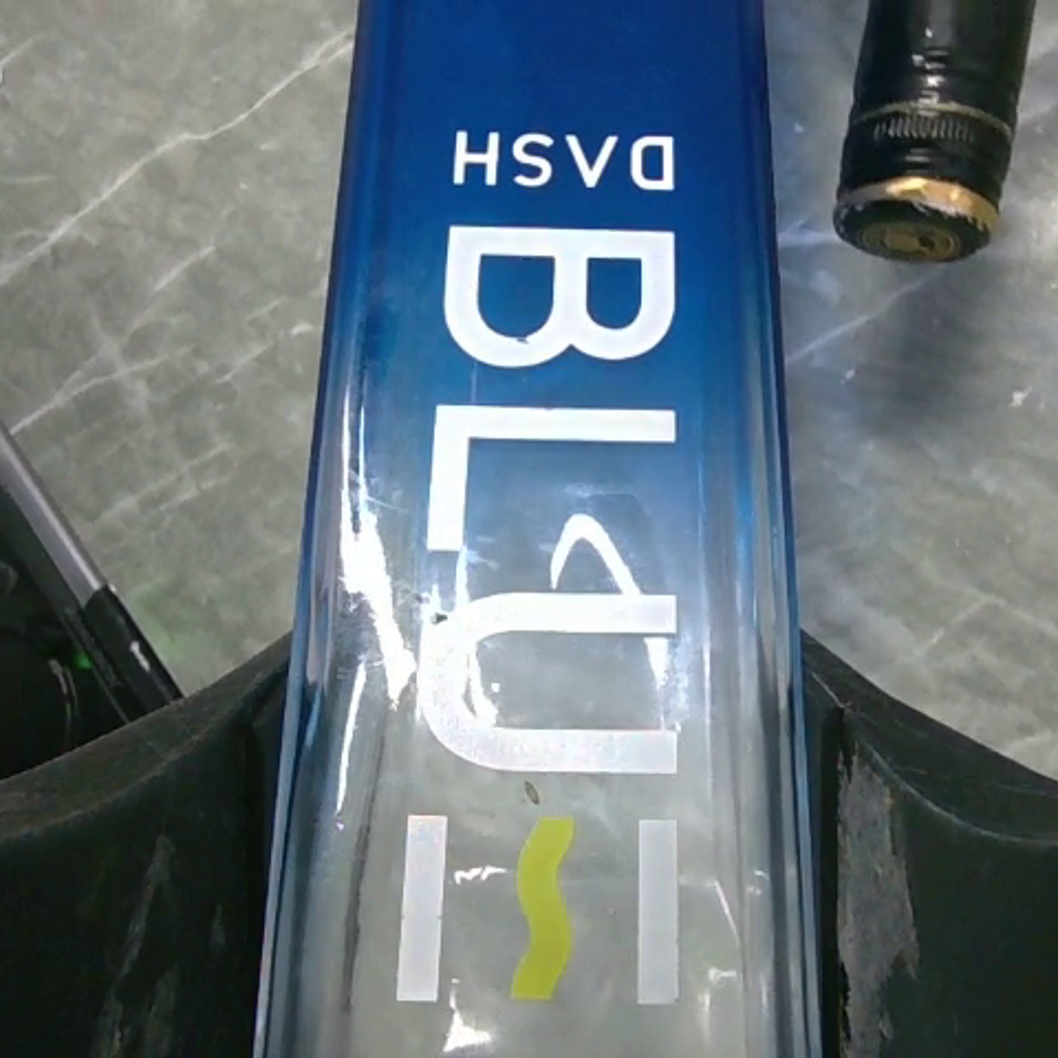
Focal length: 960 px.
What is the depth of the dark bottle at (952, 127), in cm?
16.5
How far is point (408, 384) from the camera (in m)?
0.116
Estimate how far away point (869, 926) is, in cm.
9.1
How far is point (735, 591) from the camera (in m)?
0.109
